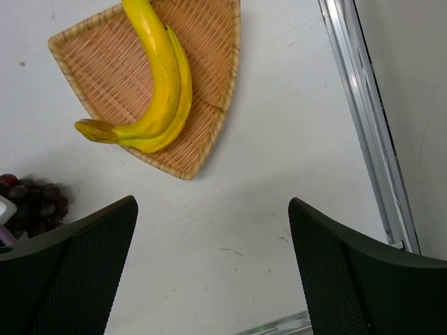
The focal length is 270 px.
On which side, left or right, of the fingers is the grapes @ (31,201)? left
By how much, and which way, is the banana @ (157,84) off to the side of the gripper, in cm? 6 to the left
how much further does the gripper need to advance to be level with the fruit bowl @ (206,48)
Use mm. 240
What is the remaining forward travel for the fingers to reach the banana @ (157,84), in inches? 7
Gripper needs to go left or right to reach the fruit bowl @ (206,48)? left
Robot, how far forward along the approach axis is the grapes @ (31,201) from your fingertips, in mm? 100
